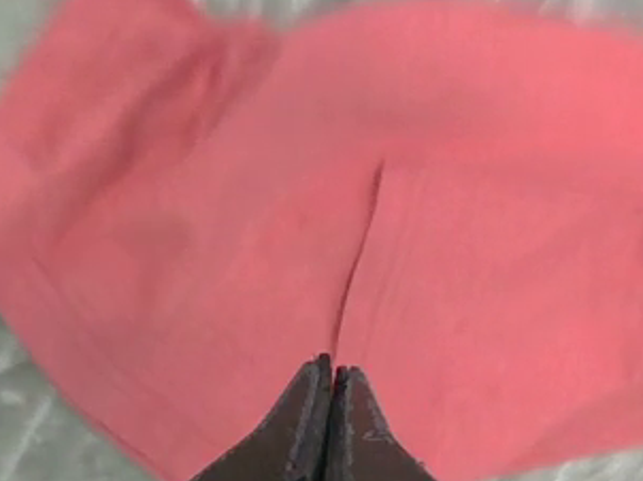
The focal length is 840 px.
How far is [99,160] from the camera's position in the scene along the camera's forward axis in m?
0.310

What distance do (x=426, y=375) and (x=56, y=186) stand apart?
17.6 centimetres

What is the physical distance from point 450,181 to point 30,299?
17.3 centimetres

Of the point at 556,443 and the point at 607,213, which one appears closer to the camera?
the point at 607,213

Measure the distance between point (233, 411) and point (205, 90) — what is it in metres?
0.129

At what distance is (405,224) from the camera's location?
0.351 metres

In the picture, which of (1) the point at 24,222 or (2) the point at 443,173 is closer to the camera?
(1) the point at 24,222

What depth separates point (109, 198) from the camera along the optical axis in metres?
0.313

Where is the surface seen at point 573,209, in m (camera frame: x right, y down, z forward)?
(0.113, -0.014, 0.369)

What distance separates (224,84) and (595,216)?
17.4 cm

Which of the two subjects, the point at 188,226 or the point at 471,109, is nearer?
the point at 188,226

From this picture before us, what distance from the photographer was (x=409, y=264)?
1.166 feet

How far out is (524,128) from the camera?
36.4 centimetres

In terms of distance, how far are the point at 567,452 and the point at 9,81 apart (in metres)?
0.320

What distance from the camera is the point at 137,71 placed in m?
0.315

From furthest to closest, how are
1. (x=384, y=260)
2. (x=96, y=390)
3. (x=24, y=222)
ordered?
(x=384, y=260) > (x=96, y=390) > (x=24, y=222)

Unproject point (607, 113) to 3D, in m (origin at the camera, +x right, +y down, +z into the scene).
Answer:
(0.132, -0.058, 0.379)

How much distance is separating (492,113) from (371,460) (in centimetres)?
28.2

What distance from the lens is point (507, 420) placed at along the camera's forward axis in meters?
0.392

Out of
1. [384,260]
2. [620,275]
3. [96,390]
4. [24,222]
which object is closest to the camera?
[24,222]

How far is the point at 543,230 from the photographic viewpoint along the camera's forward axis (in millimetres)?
367

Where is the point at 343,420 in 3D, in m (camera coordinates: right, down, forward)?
(0.003, 0.025, 0.113)

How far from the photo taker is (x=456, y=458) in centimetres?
38.6
